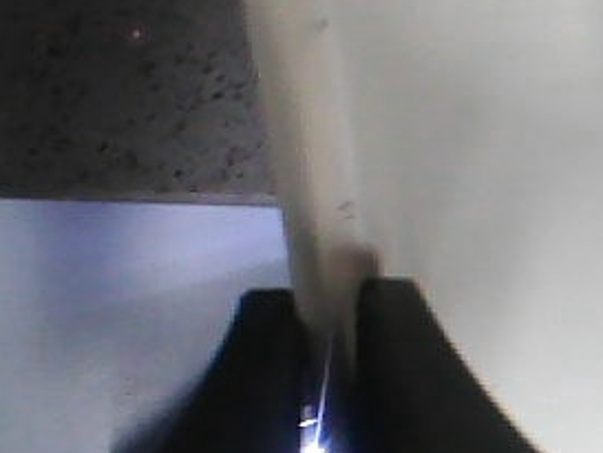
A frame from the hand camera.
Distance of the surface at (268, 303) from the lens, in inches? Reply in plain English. The estimated depth of the surface at (268, 303) from the camera is 4.3 inches.
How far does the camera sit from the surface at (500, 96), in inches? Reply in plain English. The distance from the camera to the surface at (500, 96) is 5.1 inches.
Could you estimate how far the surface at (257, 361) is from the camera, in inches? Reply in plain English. From the viewpoint of this photo, the surface at (257, 361) is 3.9 inches away.
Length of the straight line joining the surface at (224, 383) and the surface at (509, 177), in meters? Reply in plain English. The surface at (509, 177) lies at a distance from the surface at (224, 383) of about 0.053 meters.
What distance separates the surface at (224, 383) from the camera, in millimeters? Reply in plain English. In camera coordinates, the surface at (224, 383) has a depth of 95 millimeters.
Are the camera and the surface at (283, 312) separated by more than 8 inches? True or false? false
